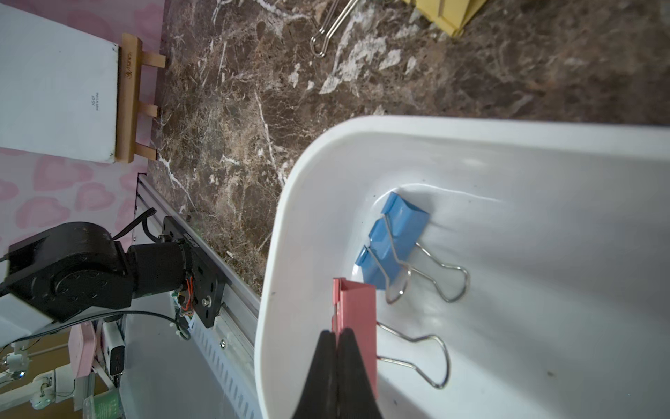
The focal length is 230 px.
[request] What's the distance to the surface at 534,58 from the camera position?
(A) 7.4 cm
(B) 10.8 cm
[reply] B
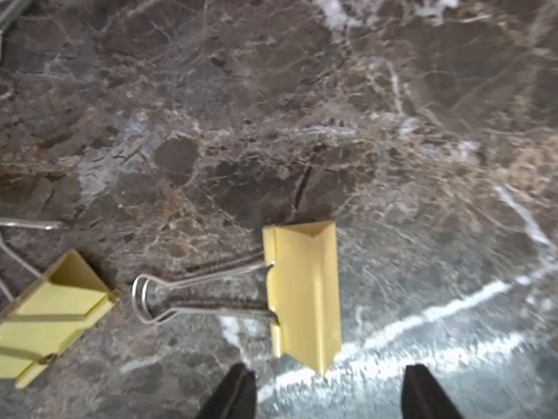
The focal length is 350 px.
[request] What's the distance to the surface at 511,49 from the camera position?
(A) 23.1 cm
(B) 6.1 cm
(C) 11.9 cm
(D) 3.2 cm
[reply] C
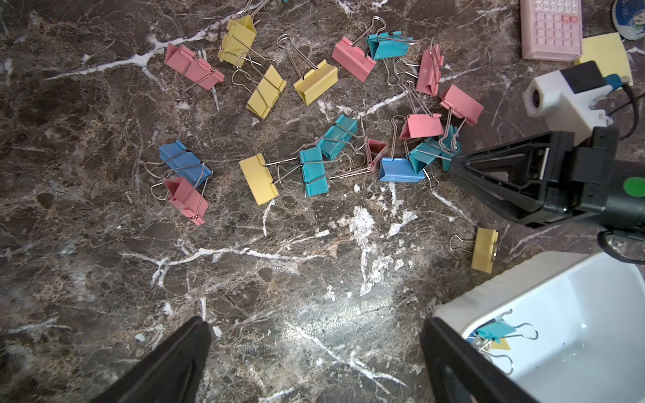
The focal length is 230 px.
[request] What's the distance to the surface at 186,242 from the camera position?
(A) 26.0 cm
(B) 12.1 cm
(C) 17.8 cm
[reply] A
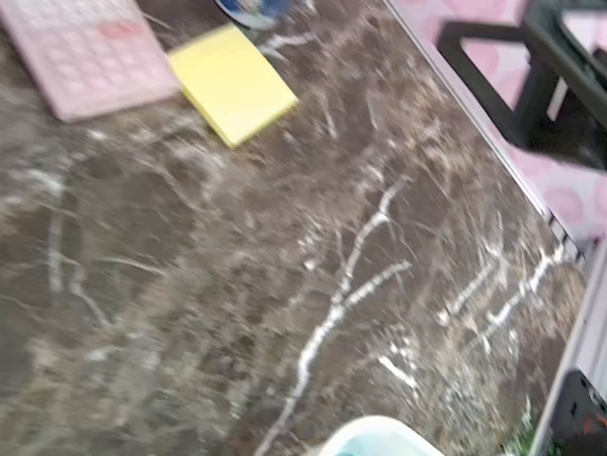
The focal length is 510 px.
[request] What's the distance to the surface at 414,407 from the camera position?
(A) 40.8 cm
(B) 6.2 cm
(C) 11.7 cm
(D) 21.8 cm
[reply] A
